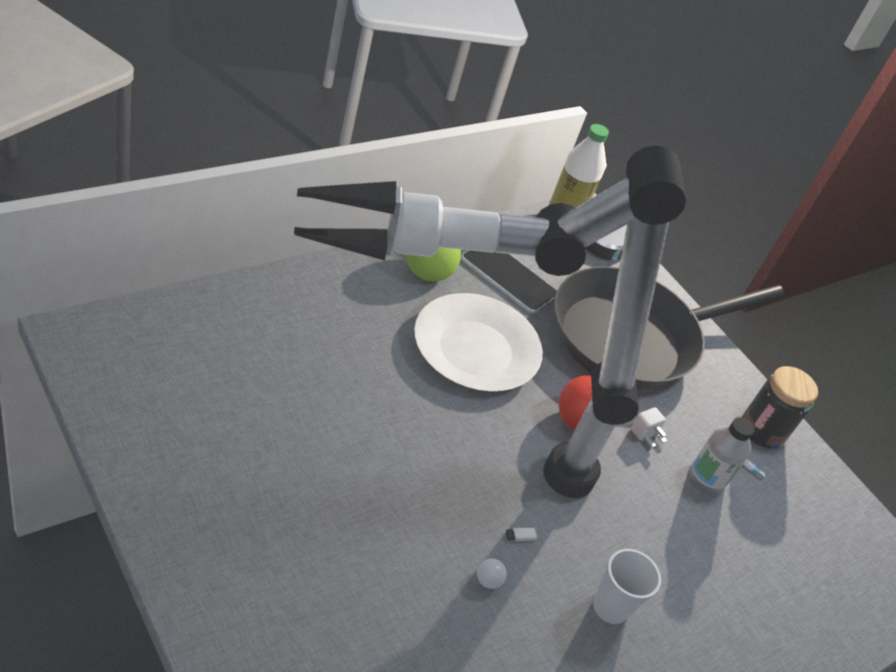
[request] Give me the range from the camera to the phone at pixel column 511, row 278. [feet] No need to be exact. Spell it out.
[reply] Five feet
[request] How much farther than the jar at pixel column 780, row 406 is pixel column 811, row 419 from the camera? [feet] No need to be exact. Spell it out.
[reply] Four feet
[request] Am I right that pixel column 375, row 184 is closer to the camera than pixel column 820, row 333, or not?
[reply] Yes
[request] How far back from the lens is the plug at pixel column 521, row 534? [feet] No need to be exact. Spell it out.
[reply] Four feet
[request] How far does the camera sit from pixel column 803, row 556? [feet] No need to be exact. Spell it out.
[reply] Five feet
